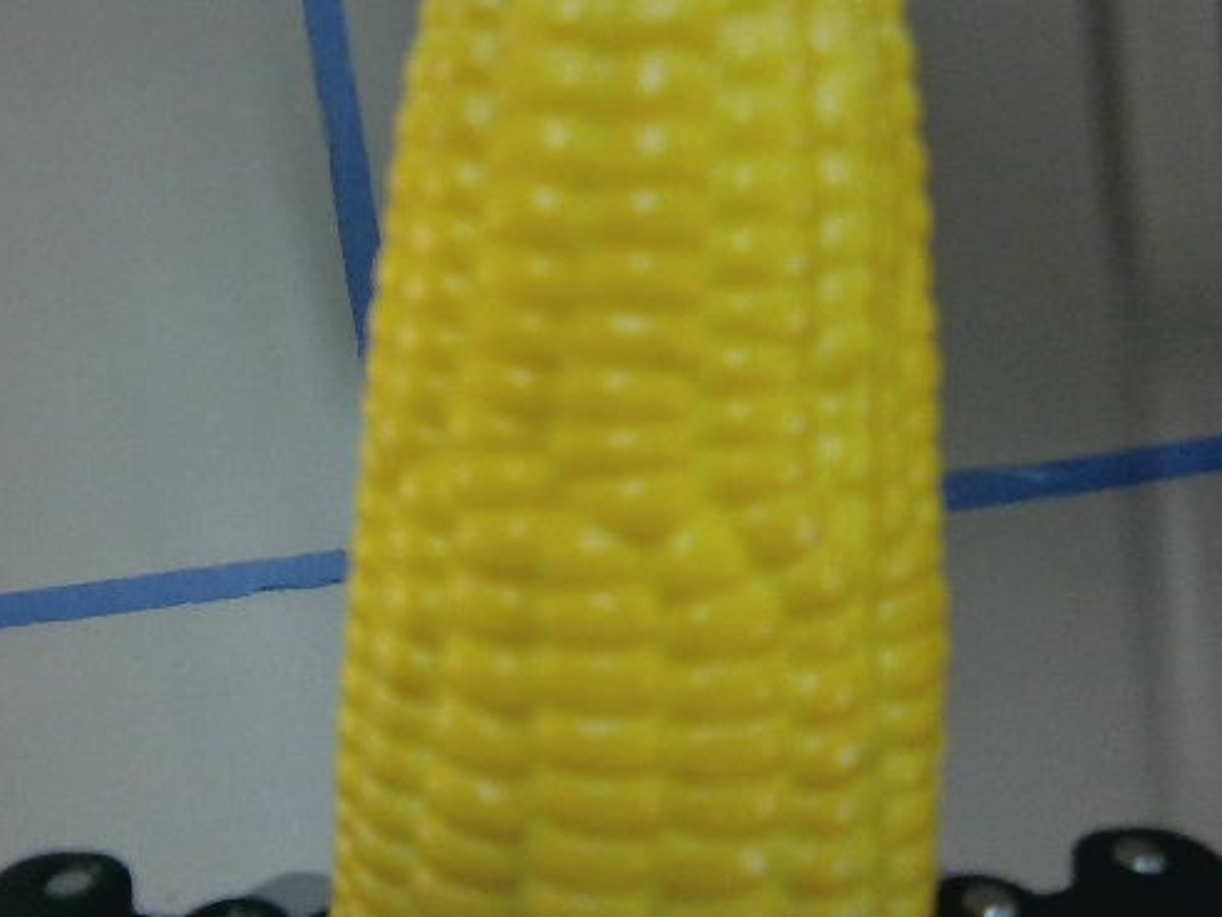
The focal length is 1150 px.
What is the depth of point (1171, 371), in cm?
35.6
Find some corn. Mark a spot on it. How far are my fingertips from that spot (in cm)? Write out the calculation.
Where the fingertips would meet: pixel (580, 795), depth ≈ 16.0 cm
Corn: pixel (642, 711), depth ≈ 8.6 cm
Ahead = object depth - fingertip depth = 8.6 - 16.0 = -7.4 cm
Right of the fingertips ≈ -0.1 cm
Down from the fingertips ≈ -3.3 cm
Straight-line distance = sqrt(ahead^2 + right^2 + down^2) = sqrt((-7.4)^2 + (-0.1)^2 + (-3.3)^2) = 8.1 cm
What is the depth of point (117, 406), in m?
0.366
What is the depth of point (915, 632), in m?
0.098
